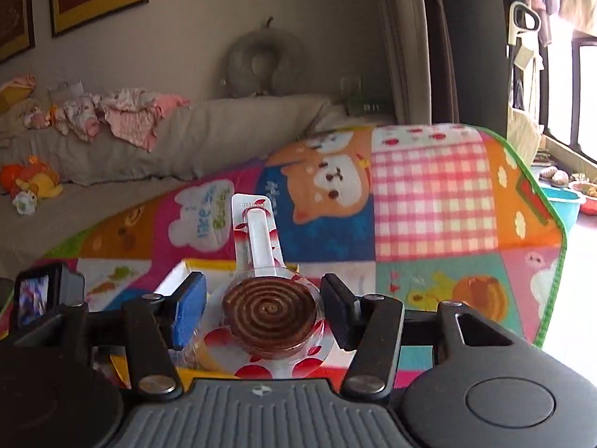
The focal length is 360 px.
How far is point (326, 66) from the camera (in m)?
1.299
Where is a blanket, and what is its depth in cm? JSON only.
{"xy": [419, 215], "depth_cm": 50.8}
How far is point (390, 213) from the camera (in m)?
0.523
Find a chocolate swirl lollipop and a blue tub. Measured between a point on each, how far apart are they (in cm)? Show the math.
Chocolate swirl lollipop: at (271, 314), depth ≈ 12.6 cm
Blue tub: at (566, 203), depth ≈ 89.8 cm
Difference in the image plane ≈ 105.9 cm
Depth difference = 89.8 − 12.6 = 77.2 cm
Distance = √(difference in the image plane² + depth difference²) = √(105.9² + 77.2²) = 131.1 cm
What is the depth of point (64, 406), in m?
0.046
